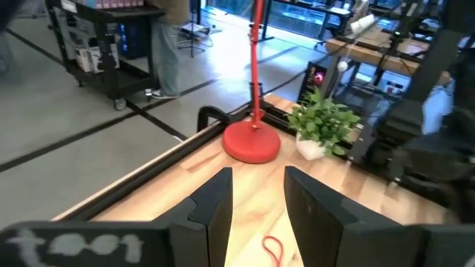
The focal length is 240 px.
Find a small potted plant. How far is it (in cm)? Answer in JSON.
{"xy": [322, 121], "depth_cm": 53.9}
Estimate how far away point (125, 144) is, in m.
1.843
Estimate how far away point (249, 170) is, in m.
0.549
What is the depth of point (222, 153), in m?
0.582
